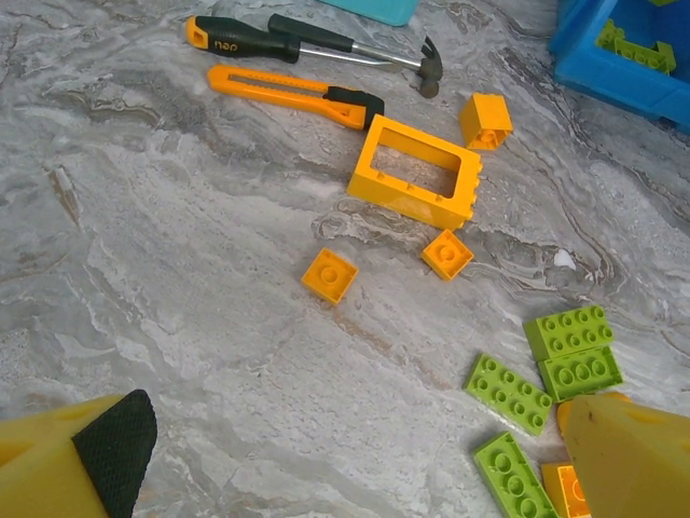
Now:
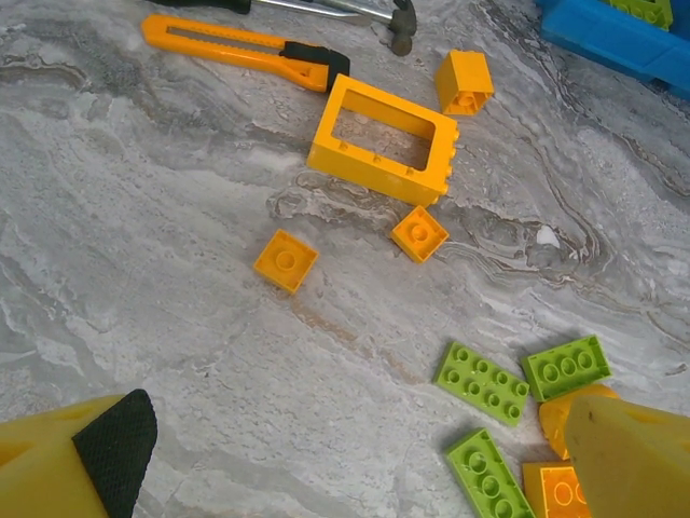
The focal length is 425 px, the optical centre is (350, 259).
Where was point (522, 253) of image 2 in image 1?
[541, 273]
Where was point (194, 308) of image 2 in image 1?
[249, 315]
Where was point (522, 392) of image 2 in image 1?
[545, 403]
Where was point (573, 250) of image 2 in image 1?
[588, 272]
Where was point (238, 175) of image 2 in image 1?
[287, 201]
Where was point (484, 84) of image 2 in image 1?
[504, 123]
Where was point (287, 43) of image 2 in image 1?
[330, 88]
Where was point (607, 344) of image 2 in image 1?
[623, 360]
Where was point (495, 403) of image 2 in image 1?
[520, 411]
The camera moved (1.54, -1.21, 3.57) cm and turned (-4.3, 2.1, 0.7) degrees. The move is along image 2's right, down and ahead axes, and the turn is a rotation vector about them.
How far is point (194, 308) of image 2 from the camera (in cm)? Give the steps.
In image 1: (249, 315)
Lens distortion: small
With the camera's turn undone = (249, 315) rotated by (4.3, -2.1, -0.7) degrees = (234, 285)
Disparity in x = 234 - 194 = 40 px
Pixels from centre = 234 - 350 = -116 px
Depth = (focal length * move right - pixels from centre * move ahead) / disparity = (425 * 1.54 - (-116) * 3.57) / 40 = (654.5 - (-414.12)) / 40 = 1068.62 / 40 = 26.7 cm
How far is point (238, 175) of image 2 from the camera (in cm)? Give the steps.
In image 1: (287, 201)
Lens distortion: small
With the camera's turn undone = (287, 201) rotated by (4.3, -2.1, -0.7) degrees = (269, 169)
Disparity in x = 269 - 238 = 31 px
Pixels from centre = 269 - 350 = -81 px
Depth = (focal length * move right - pixels from centre * move ahead) / disparity = (425 * 1.54 - (-81) * 3.57) / 31 = (654.5 - (-289.17)) / 31 = 943.67 / 31 = 30.4 cm
